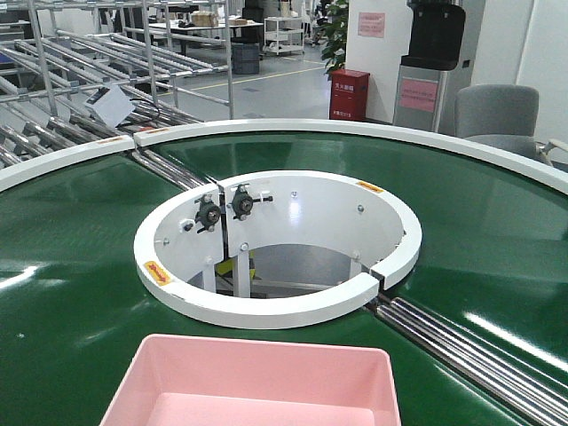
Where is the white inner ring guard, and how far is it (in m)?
(363, 222), 1.191 m
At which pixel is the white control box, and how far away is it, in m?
(110, 103), 1.913 m
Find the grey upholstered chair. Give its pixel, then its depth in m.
(503, 116), 2.183 m
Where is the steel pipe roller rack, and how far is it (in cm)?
(49, 66), 202.9 cm
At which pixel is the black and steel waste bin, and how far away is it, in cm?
(427, 85), 318.2 cm
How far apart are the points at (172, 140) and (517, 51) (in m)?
2.65
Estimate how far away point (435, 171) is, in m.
1.38
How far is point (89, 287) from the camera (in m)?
0.85
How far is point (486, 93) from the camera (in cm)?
215.6
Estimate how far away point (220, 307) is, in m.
0.74
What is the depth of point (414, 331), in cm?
74.5
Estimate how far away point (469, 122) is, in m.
2.18
